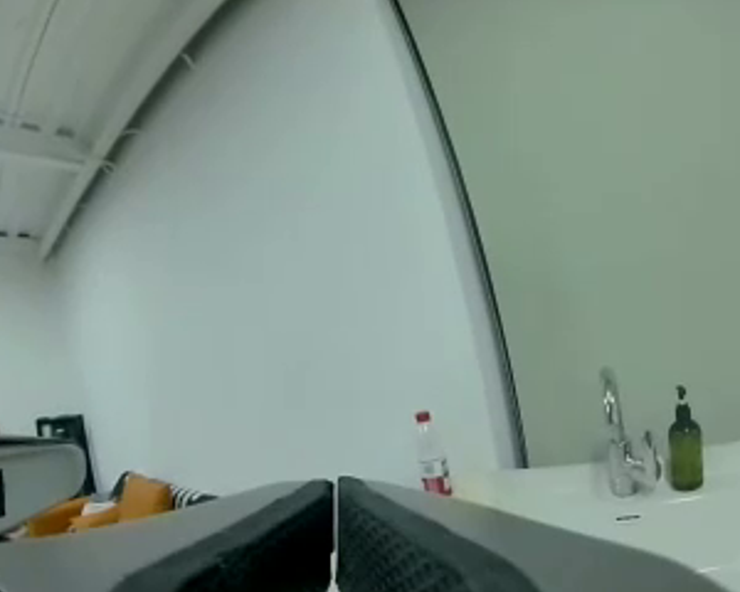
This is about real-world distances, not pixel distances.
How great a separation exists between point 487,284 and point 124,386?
7.489 ft

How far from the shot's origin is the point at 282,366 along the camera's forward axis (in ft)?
4.116

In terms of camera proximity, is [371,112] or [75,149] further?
[75,149]

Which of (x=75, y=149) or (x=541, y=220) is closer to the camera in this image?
(x=541, y=220)

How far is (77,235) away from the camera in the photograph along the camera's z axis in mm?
2738

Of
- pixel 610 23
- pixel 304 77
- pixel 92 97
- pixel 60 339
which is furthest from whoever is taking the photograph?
pixel 60 339

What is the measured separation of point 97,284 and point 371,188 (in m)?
2.469

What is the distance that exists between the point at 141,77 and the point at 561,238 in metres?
2.112

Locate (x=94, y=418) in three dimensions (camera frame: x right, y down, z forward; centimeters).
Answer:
(-225.3, 102.7, 252.3)

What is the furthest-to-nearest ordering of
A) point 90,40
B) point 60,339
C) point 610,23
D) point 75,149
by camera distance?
point 60,339 > point 75,149 > point 90,40 > point 610,23

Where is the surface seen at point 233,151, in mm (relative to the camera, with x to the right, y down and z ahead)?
(-567, -611, 1438)

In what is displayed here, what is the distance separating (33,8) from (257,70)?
1.260 m

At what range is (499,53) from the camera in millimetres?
1010

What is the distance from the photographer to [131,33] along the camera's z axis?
4.917 feet

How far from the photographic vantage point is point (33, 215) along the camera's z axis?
9.007ft

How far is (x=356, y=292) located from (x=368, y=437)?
429 millimetres

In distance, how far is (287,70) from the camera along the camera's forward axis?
4.161 feet

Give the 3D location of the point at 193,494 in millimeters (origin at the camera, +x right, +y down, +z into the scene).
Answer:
(-817, 948, 1522)

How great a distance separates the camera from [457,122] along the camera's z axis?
3.564 feet

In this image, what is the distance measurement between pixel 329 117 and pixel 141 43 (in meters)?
1.430

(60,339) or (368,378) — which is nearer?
(368,378)

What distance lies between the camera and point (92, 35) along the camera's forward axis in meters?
1.411

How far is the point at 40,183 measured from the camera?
93.84 inches
